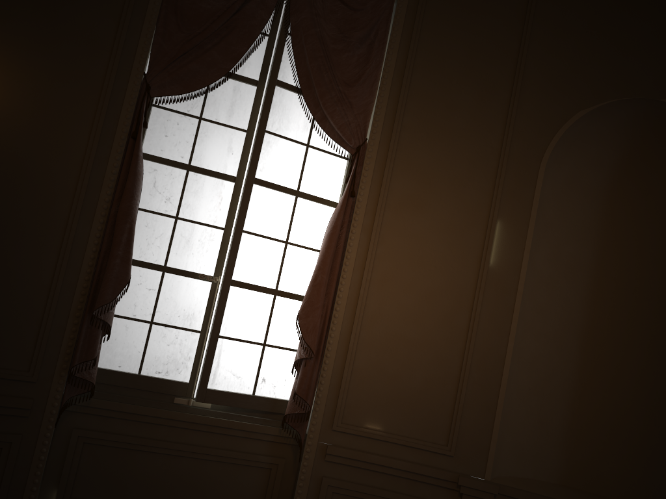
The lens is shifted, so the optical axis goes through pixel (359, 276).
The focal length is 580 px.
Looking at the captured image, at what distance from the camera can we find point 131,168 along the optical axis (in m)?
3.02

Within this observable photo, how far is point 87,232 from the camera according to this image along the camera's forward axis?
302 cm

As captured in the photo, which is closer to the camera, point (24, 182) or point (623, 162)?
point (24, 182)

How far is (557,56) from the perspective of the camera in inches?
135

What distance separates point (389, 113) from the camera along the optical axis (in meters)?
3.48

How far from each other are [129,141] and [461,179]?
1.87m

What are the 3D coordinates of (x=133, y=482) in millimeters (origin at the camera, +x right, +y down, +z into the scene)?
(-1284, 1174, 3278)

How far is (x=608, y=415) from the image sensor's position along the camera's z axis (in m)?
3.43

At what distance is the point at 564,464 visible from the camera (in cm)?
347

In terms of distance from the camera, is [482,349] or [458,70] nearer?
[482,349]

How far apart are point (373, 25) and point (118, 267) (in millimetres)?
2049

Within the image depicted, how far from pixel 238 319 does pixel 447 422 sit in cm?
134

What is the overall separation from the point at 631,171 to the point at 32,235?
11.2 ft

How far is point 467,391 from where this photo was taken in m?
3.26

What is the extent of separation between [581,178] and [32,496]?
356cm

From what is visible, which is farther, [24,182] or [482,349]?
[482,349]

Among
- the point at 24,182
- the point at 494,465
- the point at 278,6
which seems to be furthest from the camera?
the point at 278,6

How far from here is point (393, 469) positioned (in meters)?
3.23

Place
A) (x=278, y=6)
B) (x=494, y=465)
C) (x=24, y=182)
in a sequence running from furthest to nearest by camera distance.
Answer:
(x=278, y=6)
(x=494, y=465)
(x=24, y=182)

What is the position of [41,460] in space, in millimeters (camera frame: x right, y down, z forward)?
(-1611, 937, 2919)

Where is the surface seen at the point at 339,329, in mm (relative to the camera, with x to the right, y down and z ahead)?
(-119, 307, 3341)

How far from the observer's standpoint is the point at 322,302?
3.27 metres

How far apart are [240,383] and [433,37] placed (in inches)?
94.2
